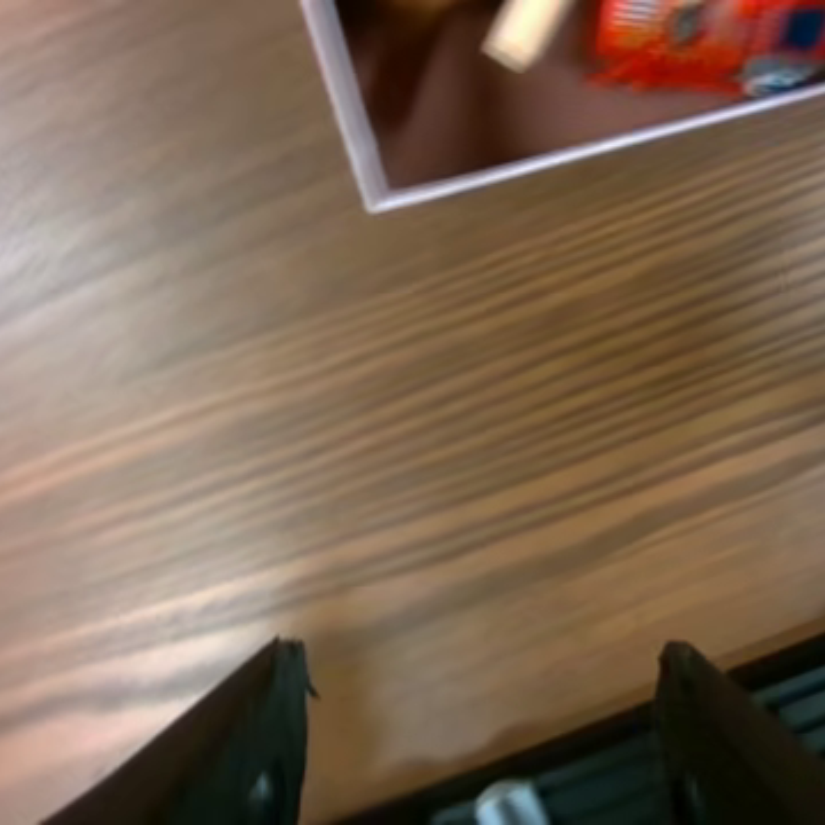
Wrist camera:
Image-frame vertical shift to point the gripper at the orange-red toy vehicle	up
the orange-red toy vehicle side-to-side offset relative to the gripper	right: 8.1 cm
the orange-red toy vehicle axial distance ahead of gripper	18.6 cm
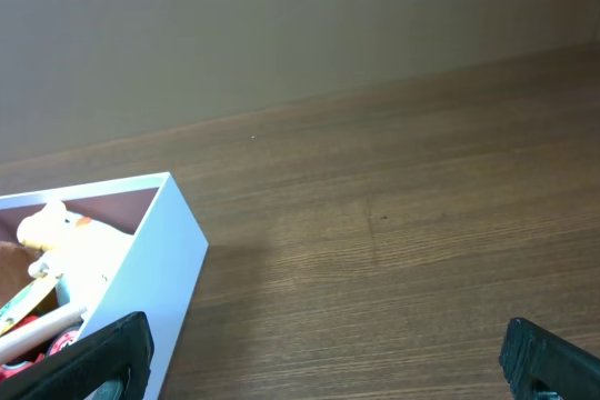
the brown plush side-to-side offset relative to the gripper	left: 26.0 cm
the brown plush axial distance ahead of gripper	16.5 cm
